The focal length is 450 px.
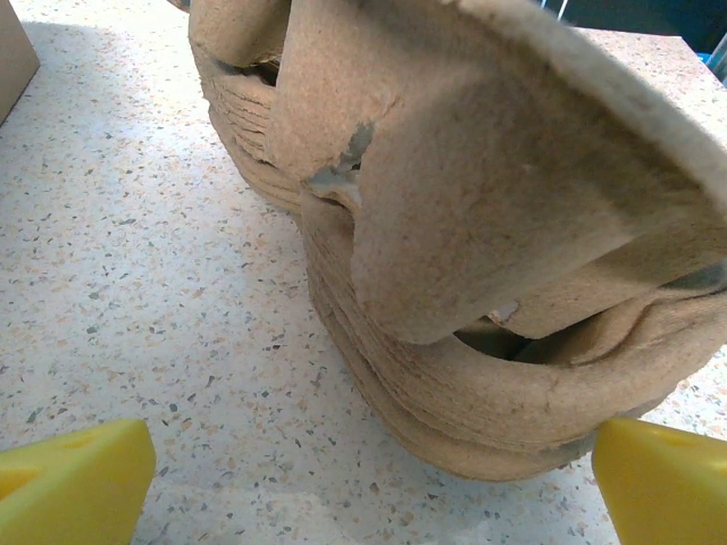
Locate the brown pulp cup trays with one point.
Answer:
(454,284)

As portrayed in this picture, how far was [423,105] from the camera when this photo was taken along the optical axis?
61mm

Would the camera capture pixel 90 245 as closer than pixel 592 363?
No

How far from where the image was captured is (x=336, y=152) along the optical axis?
0.08m

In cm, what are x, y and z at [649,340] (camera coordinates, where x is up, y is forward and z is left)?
(-1.2, 8.5, -5.5)

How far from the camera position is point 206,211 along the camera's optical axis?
0.22m

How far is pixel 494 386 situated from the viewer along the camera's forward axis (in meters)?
0.09

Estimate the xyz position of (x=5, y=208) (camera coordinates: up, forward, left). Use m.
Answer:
(0.034, 0.214, 0.175)

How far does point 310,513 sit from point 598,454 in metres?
0.09

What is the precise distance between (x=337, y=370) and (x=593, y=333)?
0.10 meters

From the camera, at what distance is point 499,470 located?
4.28 inches

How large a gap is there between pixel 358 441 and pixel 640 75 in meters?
0.37

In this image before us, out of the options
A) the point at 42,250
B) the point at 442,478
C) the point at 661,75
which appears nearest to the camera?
the point at 442,478

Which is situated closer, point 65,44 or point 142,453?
point 142,453

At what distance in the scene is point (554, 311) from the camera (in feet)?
0.27

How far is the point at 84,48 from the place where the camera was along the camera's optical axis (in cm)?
31.4

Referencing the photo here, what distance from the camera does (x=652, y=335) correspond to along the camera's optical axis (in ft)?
0.28

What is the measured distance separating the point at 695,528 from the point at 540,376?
32 mm
